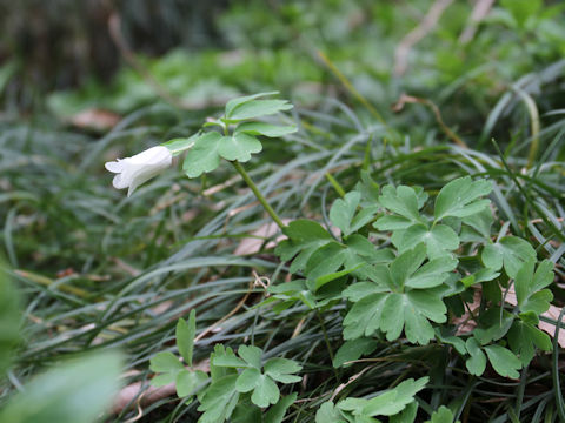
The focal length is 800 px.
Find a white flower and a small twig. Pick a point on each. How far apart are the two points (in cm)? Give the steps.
White flower: pixel (139, 167), depth: about 25.0 cm
Small twig: pixel (436, 114), depth: about 38.5 cm
Difference across the image: about 12.3 cm
Depth difference = 38.5 - 25.0 = 13.5 cm
Total distance = sqrt(difference across the image^2 + depth difference^2) = sqrt(12.3^2 + 13.5^2) = 18.3 cm
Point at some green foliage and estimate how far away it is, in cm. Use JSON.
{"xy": [237, 140], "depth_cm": 25.2}
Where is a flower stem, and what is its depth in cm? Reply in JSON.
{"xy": [258, 194], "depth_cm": 26.2}
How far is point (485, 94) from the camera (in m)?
0.492
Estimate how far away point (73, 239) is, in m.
0.431
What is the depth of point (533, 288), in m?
0.239
